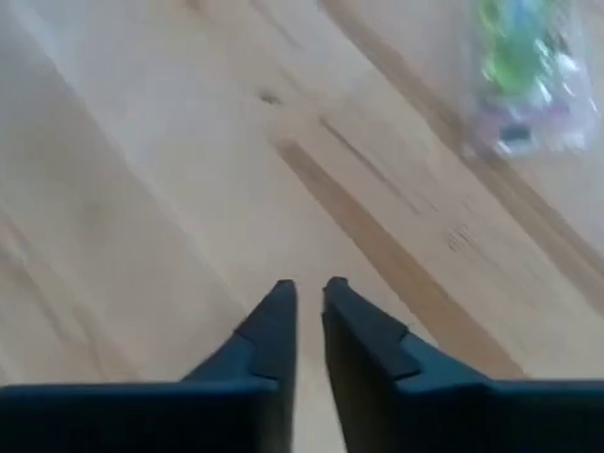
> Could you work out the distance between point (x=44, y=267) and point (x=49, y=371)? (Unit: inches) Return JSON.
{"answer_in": 1.6}
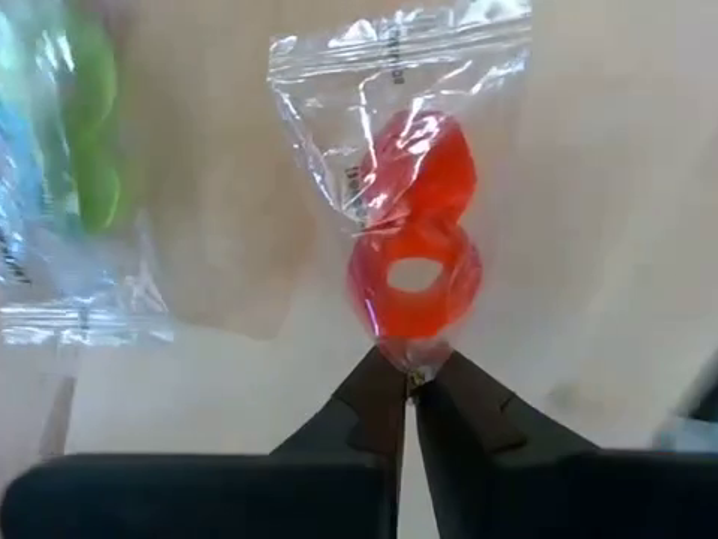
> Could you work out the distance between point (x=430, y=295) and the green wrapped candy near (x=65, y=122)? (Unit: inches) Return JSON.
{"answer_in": 3.1}
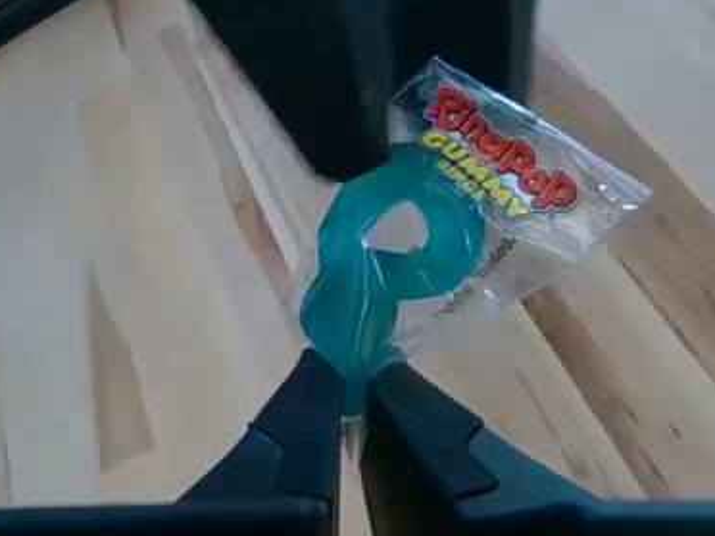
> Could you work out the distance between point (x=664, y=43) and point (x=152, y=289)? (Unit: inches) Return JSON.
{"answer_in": 11.3}
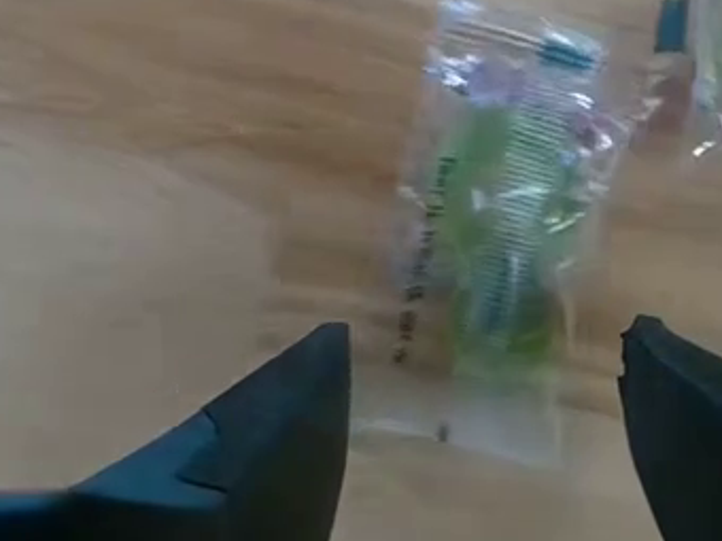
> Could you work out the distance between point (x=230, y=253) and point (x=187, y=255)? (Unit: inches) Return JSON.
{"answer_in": 0.3}
